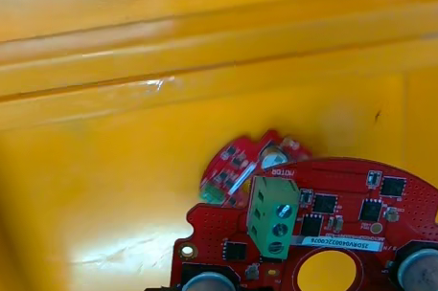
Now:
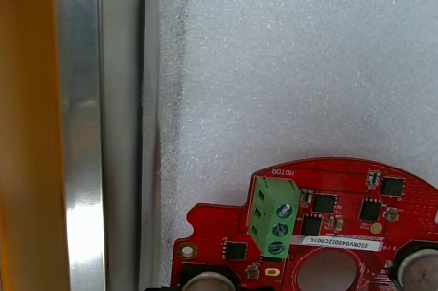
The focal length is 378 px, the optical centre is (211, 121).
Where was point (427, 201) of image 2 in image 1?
moved
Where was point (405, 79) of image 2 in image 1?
out of view
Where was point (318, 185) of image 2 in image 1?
moved
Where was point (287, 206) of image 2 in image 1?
moved
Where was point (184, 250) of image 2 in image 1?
moved
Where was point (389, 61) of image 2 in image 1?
out of view
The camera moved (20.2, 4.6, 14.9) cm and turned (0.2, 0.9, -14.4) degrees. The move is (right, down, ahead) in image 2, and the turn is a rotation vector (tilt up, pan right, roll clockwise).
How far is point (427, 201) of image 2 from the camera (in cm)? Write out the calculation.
Match in image 1: it moved, so can't triangulate
Depth ≈ 11.3 cm
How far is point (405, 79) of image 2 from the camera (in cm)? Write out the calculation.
Match in image 1: out of view, so can't triangulate
Depth ≈ 10.9 cm
